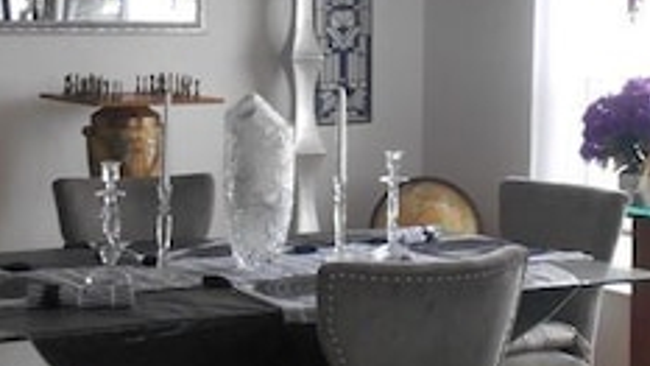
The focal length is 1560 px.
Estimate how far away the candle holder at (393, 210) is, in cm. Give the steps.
Opposite edges: (393, 149), (392, 257)
Actual span ≈ 29.4 cm
Apparent span = sqrt((393 - 392)^2 + (257 - 149)^2) = 108 px
Depth = focal length * actual span / apparent span = 1560 * 29.4 / 108 = 424.7 cm
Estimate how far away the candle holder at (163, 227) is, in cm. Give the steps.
Opposite edges: (165, 174), (162, 268)
Actual span ≈ 24.6 cm
Apparent span = sqrt((165 - 162)^2 + (268 - 174)^2) = 94 px
Depth = focal length * actual span / apparent span = 1560 * 24.6 / 94 = 408.3 cm
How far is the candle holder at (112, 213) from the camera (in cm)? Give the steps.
Opposite edges: (110, 159), (111, 265)
Actual span ≈ 26.7 cm
Apparent span = sqrt((111 - 110)^2 + (265 - 159)^2) = 106 px
Depth = focal length * actual span / apparent span = 1560 * 26.7 / 106 = 392.9 cm
